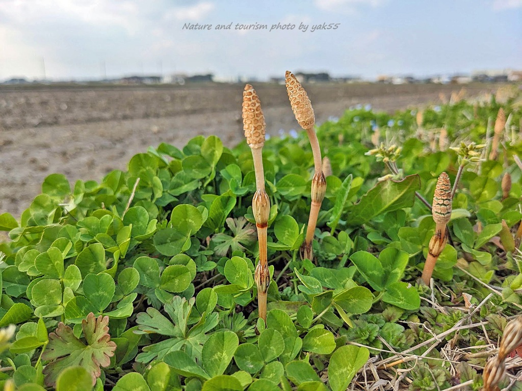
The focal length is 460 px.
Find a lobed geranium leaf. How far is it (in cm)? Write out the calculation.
Pixel: (79, 349)
Edge pixels: (43, 369), (108, 334)
Span in the image = √((108 − 43)² + (369 − 334)²) = 74 px
True span ≈ 3.8 cm
Distance from the camera = focal length × true span / span in the image = 460 × 3.8 / 74 = 23.6 cm
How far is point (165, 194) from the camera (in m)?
0.35
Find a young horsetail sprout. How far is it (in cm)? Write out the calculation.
Pixel: (259, 196)
Edge pixels: (251, 86), (265, 319)
Span in the image = √((265 − 251)² + (319 − 86)²) = 233 px
True span ≈ 11.5 cm
Distance from the camera = focal length × true span / span in the image = 460 × 11.5 / 233 = 22.7 cm
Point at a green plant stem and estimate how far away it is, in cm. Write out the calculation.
Pixel: (416, 193)
Edge pixels: (387, 163), (431, 211)
Span in the image = √((431 − 387)² + (211 − 163)²) = 65 px
True span ≈ 4.7 cm
Distance from the camera = focal length × true span / span in the image = 460 × 4.7 / 65 = 33.3 cm
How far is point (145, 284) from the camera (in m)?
0.28
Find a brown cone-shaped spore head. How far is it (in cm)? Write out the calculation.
Pixel: (253, 118)
Edge pixels: (248, 84), (257, 147)
Span in the image = √((257 − 248)² + (147 − 84)²) = 64 px
True span ≈ 2.9 cm
Distance from the camera = focal length × true span / span in the image = 460 × 2.9 / 64 = 20.8 cm
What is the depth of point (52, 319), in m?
0.27
